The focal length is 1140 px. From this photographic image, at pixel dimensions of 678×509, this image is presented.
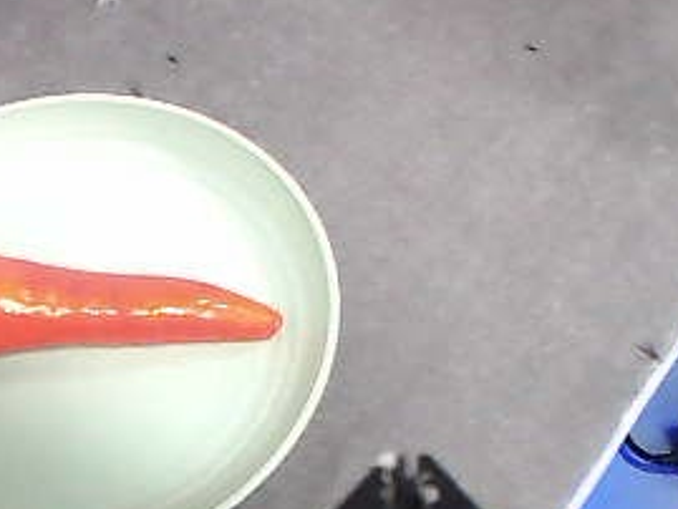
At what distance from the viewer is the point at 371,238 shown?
0.47 metres

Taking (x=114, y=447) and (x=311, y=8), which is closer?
(x=114, y=447)

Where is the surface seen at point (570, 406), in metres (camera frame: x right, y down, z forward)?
(0.089, 0.059, 0.434)

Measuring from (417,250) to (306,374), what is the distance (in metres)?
0.08

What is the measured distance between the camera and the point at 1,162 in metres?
0.47

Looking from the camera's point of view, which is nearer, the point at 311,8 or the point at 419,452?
the point at 419,452

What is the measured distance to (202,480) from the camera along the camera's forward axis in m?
0.42

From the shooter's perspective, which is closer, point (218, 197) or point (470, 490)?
point (470, 490)

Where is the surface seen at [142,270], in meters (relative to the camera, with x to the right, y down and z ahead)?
(-0.077, 0.007, 0.458)

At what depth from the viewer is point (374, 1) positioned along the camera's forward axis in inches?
21.32

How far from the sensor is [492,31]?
533mm

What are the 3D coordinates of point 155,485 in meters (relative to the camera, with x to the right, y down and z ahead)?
(-0.066, 0.083, 0.418)

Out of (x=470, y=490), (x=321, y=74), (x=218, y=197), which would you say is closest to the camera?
(x=470, y=490)

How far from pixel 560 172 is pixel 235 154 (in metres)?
0.14

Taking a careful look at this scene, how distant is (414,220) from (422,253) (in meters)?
0.02

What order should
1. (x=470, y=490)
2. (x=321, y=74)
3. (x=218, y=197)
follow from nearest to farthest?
(x=470, y=490)
(x=218, y=197)
(x=321, y=74)

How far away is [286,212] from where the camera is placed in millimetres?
457

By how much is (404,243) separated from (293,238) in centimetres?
4.9

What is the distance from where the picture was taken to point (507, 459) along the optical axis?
16.67 inches

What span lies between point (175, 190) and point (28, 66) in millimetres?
102

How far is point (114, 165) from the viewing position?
47.7 cm

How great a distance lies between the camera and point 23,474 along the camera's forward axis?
42.1 cm
